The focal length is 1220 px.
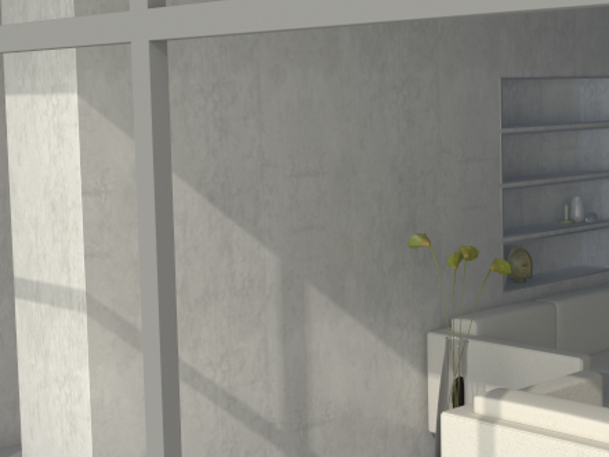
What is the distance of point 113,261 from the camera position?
4.21 metres

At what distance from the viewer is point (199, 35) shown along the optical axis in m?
1.82

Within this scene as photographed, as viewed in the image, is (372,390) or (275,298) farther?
(372,390)

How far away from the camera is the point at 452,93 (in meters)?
5.32

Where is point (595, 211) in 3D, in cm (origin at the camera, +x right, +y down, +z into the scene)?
(151, -9, 631)

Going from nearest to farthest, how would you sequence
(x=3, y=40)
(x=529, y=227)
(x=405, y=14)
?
(x=405, y=14) → (x=3, y=40) → (x=529, y=227)

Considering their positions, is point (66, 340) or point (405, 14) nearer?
point (405, 14)

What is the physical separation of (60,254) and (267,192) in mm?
841

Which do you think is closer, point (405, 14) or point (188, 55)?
point (405, 14)

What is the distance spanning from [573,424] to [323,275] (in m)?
1.48

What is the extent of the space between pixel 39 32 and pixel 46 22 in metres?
0.03

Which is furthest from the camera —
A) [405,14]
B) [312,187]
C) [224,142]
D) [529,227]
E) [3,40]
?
[529,227]

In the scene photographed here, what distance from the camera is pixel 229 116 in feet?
14.8

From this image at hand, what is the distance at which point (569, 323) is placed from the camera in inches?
220

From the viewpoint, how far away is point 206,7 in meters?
1.81

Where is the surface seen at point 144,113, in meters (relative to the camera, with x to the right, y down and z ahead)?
(-0.25, -0.18, 1.95)

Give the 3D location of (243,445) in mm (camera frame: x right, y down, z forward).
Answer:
(-229, 818, 4653)

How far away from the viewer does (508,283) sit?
19.2ft

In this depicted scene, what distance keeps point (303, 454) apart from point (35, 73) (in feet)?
5.94

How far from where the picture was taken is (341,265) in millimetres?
4936

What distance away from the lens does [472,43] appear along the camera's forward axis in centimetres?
538

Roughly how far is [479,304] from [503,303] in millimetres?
167

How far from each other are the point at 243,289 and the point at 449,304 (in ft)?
3.87
